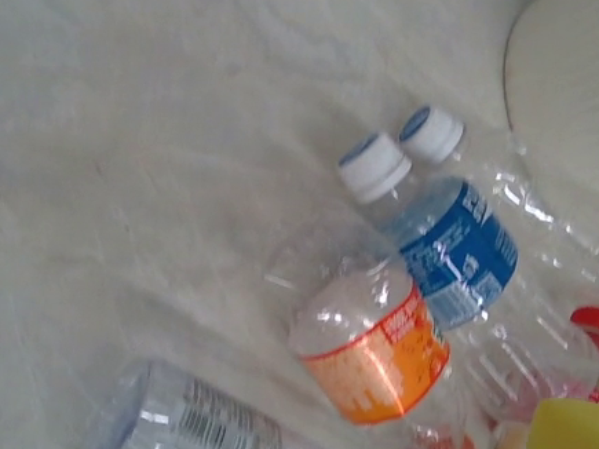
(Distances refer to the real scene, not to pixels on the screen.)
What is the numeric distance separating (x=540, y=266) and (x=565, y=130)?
0.265ft

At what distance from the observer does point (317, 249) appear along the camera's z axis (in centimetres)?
23.9

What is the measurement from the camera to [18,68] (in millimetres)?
213

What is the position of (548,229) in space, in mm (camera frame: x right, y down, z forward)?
(156, 3, 352)

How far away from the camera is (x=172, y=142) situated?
0.244 meters

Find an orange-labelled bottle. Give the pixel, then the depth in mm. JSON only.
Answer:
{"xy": [372, 353], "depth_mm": 218}

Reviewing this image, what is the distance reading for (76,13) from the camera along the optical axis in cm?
23.1

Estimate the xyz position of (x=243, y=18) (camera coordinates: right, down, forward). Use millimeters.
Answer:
(-30, -107, 280)

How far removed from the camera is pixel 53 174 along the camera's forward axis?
213 millimetres

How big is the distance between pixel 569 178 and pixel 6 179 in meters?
0.299

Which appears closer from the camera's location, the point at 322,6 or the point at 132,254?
the point at 132,254

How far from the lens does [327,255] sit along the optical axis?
23.5cm

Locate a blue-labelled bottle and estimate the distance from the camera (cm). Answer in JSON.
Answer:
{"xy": [455, 252], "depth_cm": 24.3}

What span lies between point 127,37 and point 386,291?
16.1 cm

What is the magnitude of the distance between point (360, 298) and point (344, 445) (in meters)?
0.089

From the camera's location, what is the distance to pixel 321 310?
0.721 feet

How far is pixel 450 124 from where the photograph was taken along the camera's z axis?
294mm

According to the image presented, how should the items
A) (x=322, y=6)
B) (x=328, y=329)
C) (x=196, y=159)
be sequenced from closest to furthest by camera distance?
(x=328, y=329) → (x=196, y=159) → (x=322, y=6)

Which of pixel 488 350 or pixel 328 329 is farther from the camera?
pixel 488 350
